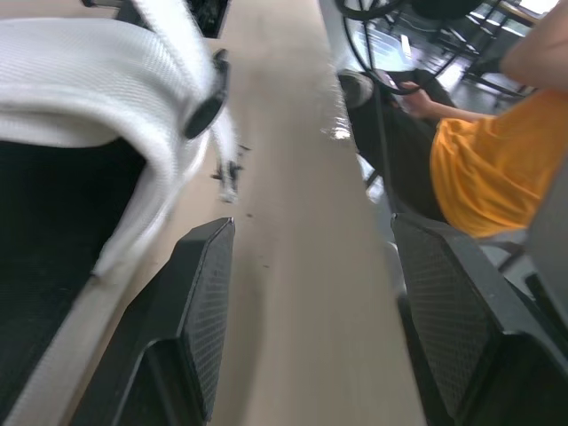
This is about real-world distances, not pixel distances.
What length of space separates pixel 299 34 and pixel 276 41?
0.058 meters

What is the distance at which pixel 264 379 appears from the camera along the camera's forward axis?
0.353ft

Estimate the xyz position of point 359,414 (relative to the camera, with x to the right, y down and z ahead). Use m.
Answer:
(0.024, 0.065, 0.110)

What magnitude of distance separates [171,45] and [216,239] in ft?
0.159

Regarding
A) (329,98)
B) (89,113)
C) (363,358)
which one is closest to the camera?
(89,113)

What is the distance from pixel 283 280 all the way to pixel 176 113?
2.96 inches

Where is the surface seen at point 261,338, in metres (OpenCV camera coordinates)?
(-0.008, 0.043, 0.117)

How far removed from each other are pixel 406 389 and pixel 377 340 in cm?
1.9

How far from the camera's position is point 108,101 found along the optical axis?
80mm

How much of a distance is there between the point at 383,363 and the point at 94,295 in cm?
10.2

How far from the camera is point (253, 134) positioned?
0.686 feet

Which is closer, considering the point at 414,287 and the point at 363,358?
the point at 414,287

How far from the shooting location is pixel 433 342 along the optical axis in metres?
0.075

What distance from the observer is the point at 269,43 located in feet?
1.087

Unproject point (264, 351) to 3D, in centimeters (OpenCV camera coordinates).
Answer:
(-0.7, 4.6, 11.5)

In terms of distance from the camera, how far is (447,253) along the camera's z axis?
71 mm

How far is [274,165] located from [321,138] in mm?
58

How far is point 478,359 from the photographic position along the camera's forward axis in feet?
0.198

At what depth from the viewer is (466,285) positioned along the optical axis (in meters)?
0.064

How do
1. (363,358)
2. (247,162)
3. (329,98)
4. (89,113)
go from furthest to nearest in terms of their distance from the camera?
(329,98)
(247,162)
(363,358)
(89,113)

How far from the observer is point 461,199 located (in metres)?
0.833

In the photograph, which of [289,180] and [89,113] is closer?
[89,113]

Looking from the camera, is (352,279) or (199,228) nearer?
(199,228)
